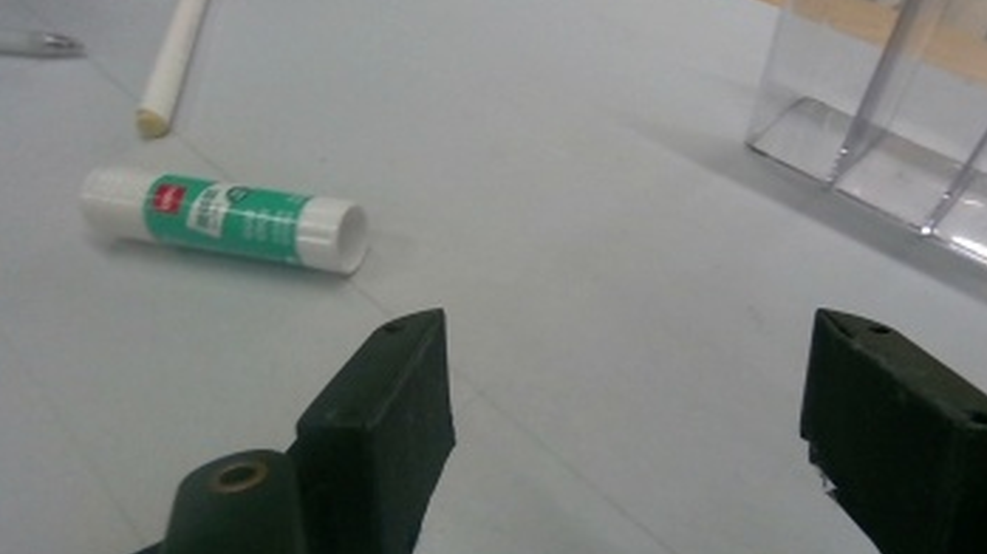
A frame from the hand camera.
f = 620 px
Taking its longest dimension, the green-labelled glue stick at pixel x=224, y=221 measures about 9.9 cm.
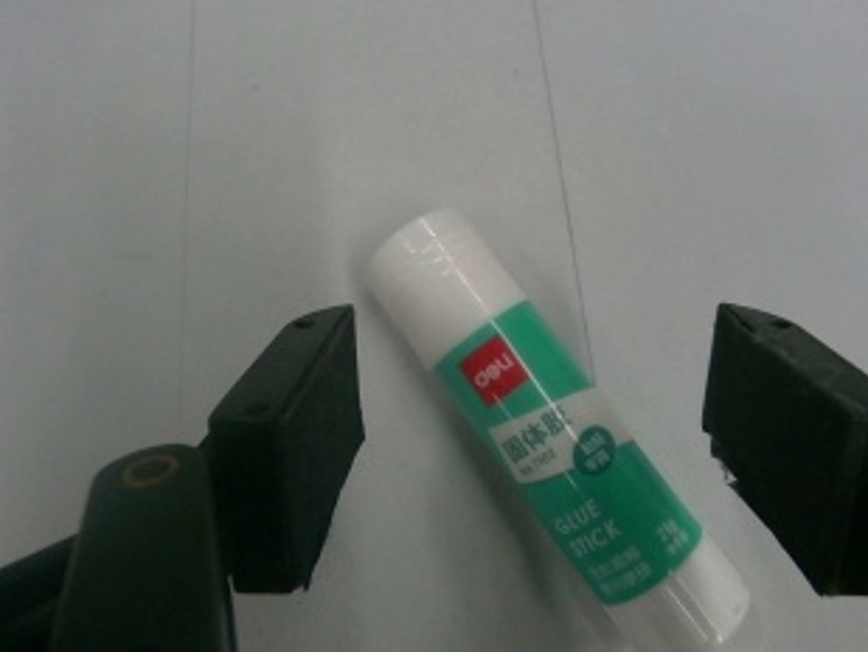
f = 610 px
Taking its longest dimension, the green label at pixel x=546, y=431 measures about 5.5 cm.
